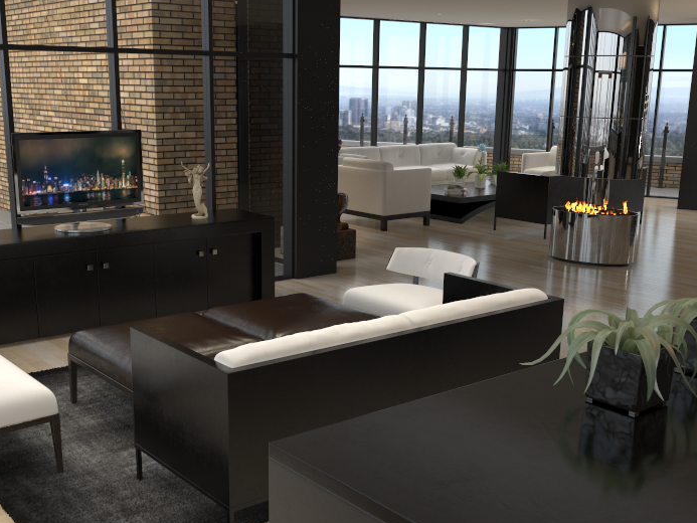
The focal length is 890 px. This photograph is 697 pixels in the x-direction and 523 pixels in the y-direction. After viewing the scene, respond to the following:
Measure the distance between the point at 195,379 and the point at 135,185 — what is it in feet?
11.7

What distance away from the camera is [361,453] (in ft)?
5.97

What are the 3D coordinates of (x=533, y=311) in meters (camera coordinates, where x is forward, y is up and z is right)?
(4.43, -0.25, 0.92)

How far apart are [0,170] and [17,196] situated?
0.51 m

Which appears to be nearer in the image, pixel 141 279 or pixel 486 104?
pixel 141 279

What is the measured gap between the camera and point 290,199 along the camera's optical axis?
27.1 feet

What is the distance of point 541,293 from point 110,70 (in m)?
4.08

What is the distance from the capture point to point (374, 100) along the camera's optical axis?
1398 cm

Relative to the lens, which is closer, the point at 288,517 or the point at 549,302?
the point at 288,517

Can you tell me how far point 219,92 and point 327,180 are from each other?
137 centimetres

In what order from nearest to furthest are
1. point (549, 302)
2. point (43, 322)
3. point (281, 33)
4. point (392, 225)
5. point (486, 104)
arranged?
point (549, 302) → point (43, 322) → point (281, 33) → point (392, 225) → point (486, 104)

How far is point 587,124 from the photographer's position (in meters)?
9.03

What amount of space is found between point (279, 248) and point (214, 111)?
143 cm

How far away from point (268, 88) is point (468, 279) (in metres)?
3.64

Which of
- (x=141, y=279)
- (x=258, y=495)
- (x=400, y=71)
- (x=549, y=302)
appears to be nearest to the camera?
(x=258, y=495)

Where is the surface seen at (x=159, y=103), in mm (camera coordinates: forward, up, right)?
(7293, 1290, -1546)

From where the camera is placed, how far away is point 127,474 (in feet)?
13.4

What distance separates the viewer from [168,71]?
7304 mm

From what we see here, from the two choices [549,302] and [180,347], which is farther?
[549,302]

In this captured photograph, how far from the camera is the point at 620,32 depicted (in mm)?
8756

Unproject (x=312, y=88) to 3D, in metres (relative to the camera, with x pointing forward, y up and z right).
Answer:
(8.14, 1.57, -0.33)

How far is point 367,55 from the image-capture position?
13764 mm

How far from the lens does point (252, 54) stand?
25.4 ft
